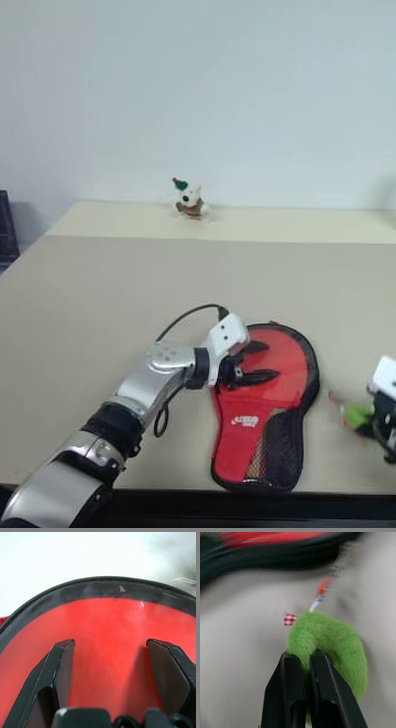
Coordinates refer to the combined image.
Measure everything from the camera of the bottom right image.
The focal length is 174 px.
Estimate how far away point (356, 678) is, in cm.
9.2
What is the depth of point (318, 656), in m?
0.078
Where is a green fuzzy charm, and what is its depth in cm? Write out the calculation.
Position in the image: (334, 644)
Edge pixels: (290, 630), (367, 669)
Apparent size = sqrt((367 - 290)^2 + (669 - 630)^2) = 86 px
Actual size ≈ 4.8 cm
Distance from the camera = focal length * actual size / apparent size = 174 * 4.8 / 86 = 9.7 cm
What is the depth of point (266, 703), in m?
0.064
